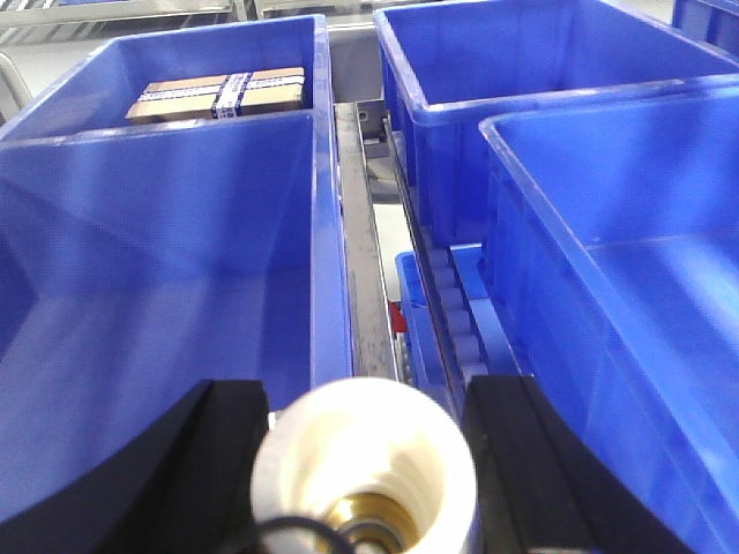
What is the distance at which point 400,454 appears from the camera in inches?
3.87

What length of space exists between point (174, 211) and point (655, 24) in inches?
24.74

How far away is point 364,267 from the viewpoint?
1.976 feet

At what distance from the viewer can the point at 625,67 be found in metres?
0.797

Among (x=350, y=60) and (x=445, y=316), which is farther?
(x=350, y=60)

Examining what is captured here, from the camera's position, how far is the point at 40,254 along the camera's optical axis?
58.7 cm

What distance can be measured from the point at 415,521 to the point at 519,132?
1.518ft

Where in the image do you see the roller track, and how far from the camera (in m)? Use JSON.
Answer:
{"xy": [445, 290], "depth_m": 0.573}

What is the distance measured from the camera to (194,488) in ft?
0.279

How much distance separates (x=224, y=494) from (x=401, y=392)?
33 mm

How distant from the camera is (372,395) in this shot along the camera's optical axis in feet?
0.330

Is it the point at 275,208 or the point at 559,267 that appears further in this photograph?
the point at 275,208

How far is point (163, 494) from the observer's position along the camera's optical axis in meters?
0.081

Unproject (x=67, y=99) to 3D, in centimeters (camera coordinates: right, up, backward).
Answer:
(-35.7, 18.8, -71.2)

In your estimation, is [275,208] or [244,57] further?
[244,57]

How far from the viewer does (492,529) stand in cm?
8.3

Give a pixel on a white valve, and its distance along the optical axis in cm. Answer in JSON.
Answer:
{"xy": [364, 468], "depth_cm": 10.1}

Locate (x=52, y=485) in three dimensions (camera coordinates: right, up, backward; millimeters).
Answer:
(-225, -174, -426)

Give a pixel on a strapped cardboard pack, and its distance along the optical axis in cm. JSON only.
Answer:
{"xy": [221, 94], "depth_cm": 86.7}

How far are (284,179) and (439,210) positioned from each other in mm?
164
